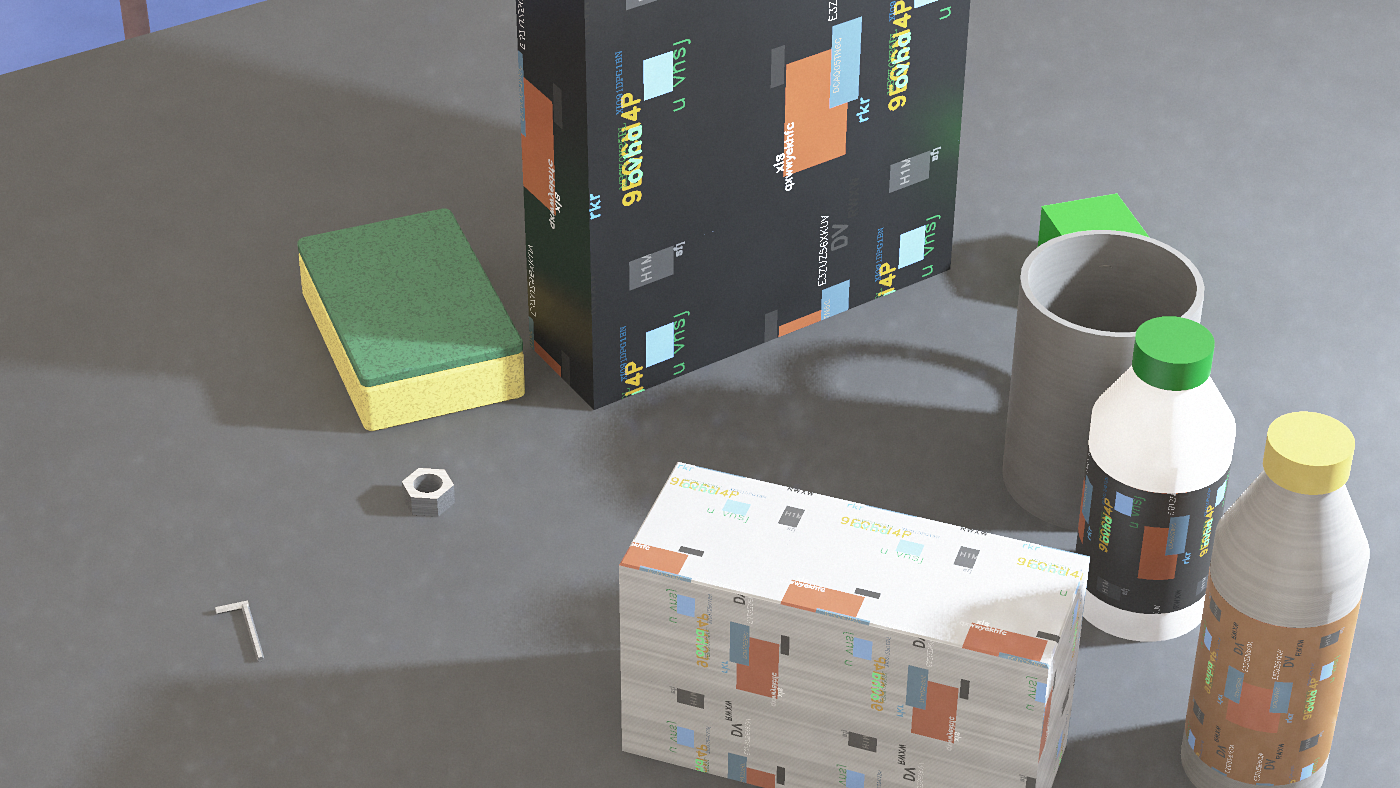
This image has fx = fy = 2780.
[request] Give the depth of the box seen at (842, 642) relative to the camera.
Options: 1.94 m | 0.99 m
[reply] 0.99 m
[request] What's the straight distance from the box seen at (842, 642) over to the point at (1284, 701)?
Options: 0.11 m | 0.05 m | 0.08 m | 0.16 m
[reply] 0.16 m
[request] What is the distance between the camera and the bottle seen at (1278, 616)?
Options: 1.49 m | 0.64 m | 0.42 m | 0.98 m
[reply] 0.98 m
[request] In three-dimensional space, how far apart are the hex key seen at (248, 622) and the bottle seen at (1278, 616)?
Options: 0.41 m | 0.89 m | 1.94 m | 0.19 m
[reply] 0.41 m
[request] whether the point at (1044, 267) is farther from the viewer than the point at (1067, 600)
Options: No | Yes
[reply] Yes
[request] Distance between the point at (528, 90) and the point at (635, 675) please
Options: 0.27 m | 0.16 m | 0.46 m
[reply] 0.27 m
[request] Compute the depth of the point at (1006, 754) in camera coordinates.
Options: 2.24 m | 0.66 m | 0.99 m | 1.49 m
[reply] 0.99 m
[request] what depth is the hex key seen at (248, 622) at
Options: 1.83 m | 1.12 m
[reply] 1.12 m
